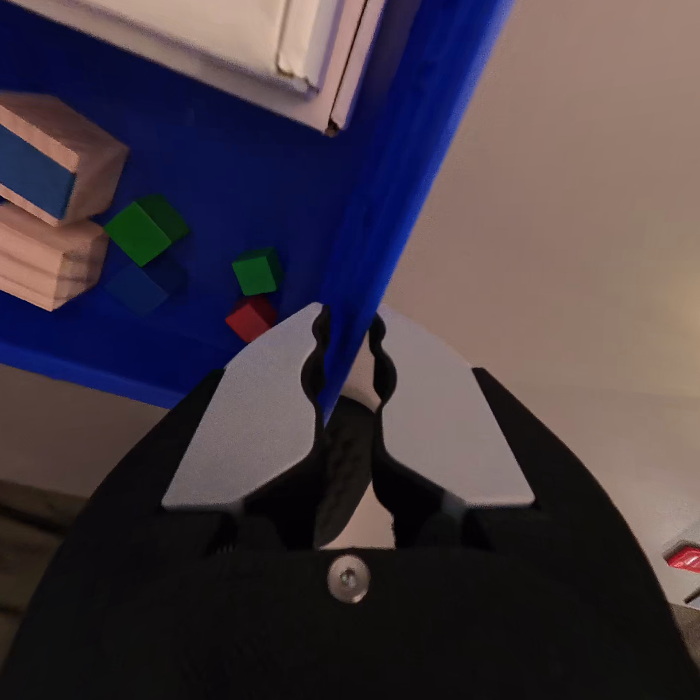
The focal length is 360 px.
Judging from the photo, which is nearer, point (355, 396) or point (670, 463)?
point (355, 396)

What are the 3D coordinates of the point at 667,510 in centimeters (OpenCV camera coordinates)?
(28.5, 14.2, 32.4)

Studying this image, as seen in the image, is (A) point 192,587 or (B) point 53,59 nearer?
(A) point 192,587

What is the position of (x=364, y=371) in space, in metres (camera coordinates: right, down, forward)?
(0.011, 0.014, 0.257)

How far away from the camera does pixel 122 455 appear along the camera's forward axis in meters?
0.313

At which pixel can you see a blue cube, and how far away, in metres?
(140, 286), 0.197 metres

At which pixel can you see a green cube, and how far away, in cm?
(145, 229), 17.9 cm

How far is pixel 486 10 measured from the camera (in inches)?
3.09

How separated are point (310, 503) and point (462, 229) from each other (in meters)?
0.172

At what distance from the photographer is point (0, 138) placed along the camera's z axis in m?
0.145

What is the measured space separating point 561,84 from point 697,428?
26.9 cm

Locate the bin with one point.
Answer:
[214, 162]

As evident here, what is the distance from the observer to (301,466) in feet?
0.236

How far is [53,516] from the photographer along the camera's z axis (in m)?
0.371

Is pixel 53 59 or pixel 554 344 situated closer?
pixel 53 59

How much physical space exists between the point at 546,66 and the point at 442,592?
209 mm

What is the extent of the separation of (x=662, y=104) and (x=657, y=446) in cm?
24.5

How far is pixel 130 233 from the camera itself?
180 mm

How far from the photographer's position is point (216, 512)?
6.5 cm

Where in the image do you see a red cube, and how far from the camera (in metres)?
(250, 316), 0.207 metres

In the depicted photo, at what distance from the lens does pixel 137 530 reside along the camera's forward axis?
0.062m
